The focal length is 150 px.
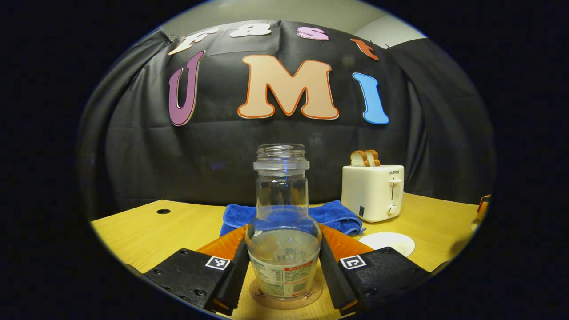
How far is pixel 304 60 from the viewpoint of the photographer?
0.424 meters

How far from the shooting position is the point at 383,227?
239mm

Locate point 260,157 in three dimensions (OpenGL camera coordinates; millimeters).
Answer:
(-16, 5, -97)

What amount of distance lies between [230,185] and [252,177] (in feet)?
0.272

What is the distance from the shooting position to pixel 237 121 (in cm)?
41.9

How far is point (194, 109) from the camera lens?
394 millimetres

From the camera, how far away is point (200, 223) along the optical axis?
29.9 centimetres

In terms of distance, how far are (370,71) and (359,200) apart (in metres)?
0.706

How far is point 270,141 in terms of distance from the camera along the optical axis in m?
0.439

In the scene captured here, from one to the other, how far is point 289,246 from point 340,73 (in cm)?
66.1

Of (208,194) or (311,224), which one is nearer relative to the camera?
(311,224)

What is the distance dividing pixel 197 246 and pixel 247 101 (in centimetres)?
46.8

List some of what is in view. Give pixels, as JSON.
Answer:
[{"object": "round coaster", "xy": [287, 303]}]

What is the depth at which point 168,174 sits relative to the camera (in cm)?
41.9

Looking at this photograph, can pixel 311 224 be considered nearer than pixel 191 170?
Yes

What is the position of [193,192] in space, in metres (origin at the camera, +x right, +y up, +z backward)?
(-0.336, -0.123, -0.439)

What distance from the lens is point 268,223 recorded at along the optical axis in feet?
0.306

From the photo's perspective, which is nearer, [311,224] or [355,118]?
[311,224]
